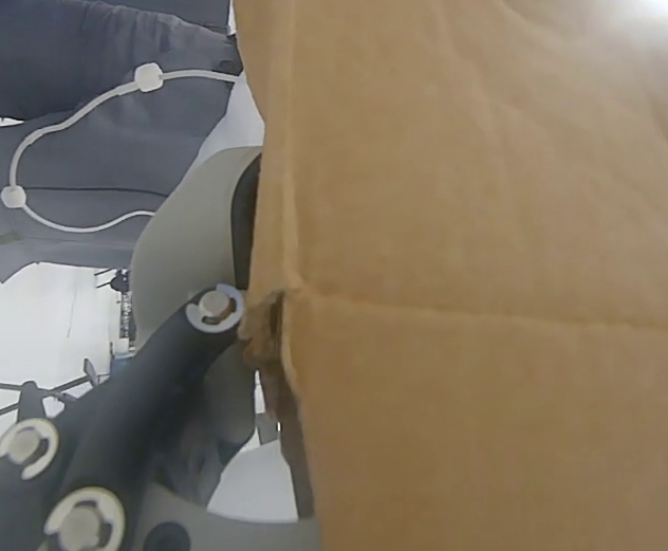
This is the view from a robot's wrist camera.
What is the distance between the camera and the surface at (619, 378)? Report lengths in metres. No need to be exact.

0.07

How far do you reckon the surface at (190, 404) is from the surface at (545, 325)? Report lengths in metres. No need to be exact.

0.05

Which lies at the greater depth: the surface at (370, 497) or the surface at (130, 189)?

surface at (130, 189)

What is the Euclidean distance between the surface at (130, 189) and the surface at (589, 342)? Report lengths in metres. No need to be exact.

0.64

